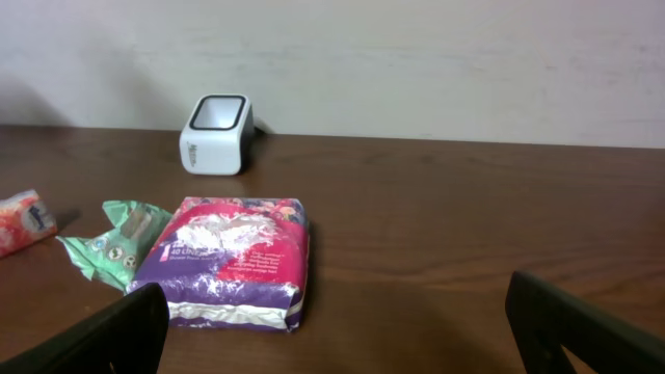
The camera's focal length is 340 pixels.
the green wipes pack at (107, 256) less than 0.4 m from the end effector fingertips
Yes.
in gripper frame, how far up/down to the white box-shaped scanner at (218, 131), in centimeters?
It's 5.5 cm down.
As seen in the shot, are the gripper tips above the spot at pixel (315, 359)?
Yes.
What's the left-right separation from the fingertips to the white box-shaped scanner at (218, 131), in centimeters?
Approximately 15.7 cm to the left.
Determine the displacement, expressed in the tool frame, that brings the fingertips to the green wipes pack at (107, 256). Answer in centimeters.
You'd move 19.3 cm to the left, 10.5 cm down and 16.5 cm forward.
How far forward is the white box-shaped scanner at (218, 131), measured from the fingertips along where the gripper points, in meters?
Close to 0.386 m.
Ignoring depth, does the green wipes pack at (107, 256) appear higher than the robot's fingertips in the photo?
Yes.
